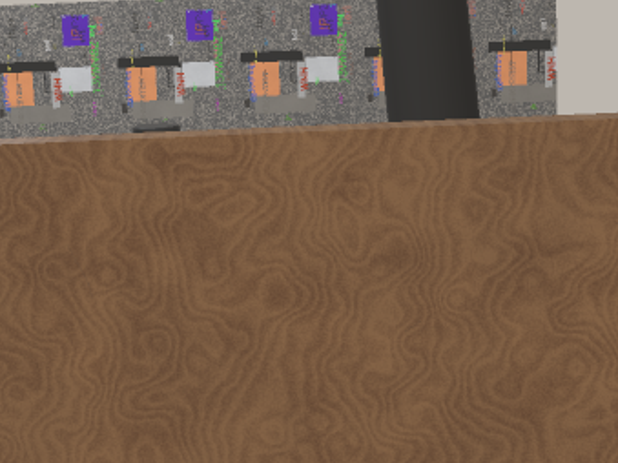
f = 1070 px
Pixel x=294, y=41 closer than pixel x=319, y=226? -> No.
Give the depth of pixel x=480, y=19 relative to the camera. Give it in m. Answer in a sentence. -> The picture puts pixel x=480, y=19 at a depth of 1.81 m.
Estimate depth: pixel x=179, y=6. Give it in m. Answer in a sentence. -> The camera sees pixel x=179, y=6 at a depth of 1.77 m.
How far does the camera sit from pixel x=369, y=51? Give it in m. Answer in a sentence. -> Pixel x=369, y=51 has a depth from the camera of 1.81 m.
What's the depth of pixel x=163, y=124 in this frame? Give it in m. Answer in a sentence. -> The depth of pixel x=163, y=124 is 1.61 m.
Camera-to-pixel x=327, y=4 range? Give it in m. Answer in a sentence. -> Relative to the camera, pixel x=327, y=4 sits at a depth of 1.79 m.
